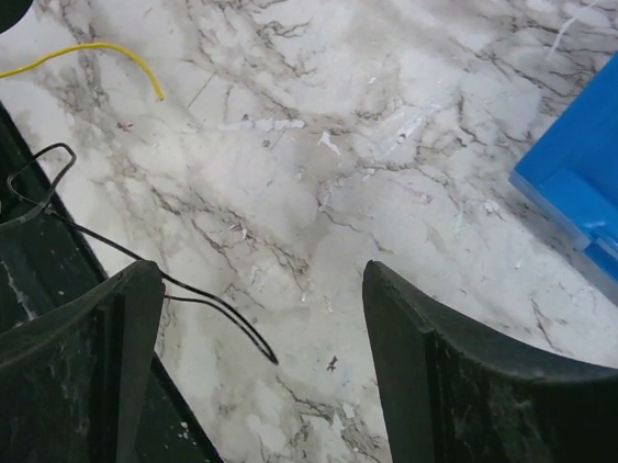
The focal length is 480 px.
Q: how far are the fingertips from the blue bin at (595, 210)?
Roughly 5.3 inches.
